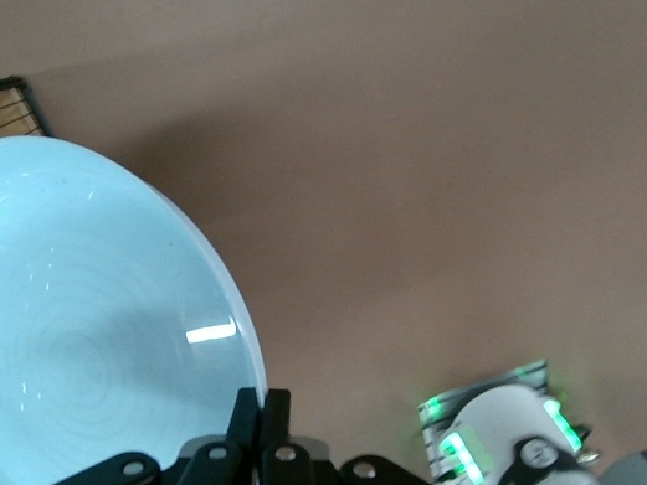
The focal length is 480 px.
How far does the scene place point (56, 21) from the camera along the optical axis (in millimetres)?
409

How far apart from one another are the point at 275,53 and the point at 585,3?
32.3cm

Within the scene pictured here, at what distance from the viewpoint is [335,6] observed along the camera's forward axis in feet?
1.481

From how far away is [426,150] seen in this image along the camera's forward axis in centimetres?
53.3

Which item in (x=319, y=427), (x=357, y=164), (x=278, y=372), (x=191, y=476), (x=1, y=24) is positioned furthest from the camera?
(x=319, y=427)

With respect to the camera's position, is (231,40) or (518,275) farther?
(518,275)

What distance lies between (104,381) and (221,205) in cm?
35.8

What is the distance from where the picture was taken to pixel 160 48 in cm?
43.6

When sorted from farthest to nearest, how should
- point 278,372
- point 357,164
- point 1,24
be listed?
point 278,372, point 357,164, point 1,24

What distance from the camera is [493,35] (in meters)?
0.496

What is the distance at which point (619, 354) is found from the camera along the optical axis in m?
0.737

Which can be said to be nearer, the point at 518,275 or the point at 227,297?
the point at 227,297

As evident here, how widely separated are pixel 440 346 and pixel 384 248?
7.06 inches

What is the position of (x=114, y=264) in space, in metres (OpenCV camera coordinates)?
(-0.069, 0.007, 0.154)

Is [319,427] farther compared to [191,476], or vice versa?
[319,427]

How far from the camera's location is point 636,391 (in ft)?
2.567

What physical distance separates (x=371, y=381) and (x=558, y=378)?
0.969 feet

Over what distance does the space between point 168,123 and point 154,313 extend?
353mm

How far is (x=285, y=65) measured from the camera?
1.523 ft

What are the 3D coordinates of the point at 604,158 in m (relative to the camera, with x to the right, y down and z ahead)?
(0.333, -0.100, 0.585)

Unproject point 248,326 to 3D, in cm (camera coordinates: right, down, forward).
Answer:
(-2.3, 2.6, 14.8)

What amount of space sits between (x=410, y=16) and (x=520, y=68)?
137 millimetres

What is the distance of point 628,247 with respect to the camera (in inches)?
25.66
